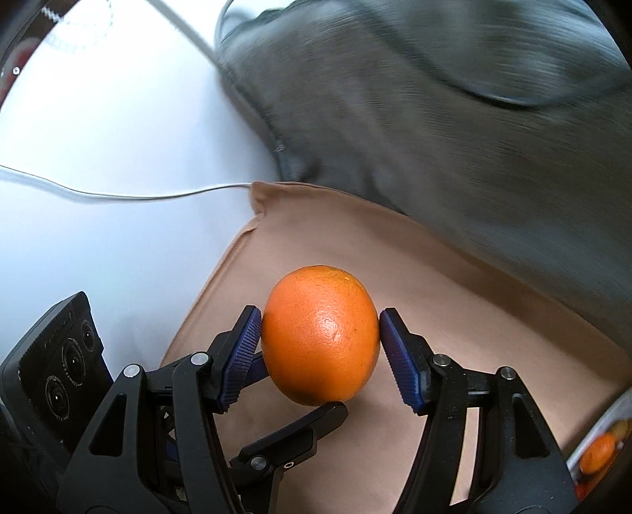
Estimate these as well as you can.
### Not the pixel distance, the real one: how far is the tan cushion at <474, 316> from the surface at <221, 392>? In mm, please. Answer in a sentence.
The direct distance between the tan cushion at <474, 316> and the surface at <221, 392> works out to 180 mm.

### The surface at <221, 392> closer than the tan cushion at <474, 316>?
yes

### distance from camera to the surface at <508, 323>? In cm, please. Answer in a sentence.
In this image, the depth of the surface at <508, 323> is roughly 13.8 cm.

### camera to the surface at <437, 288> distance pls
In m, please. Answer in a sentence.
In this image, the depth of the surface at <437, 288> is roughly 0.181 m.

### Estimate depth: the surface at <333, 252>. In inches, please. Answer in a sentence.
The depth of the surface at <333, 252> is 9.7 in.

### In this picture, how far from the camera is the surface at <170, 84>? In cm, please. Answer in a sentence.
In this image, the depth of the surface at <170, 84> is roughly 17.4 cm.

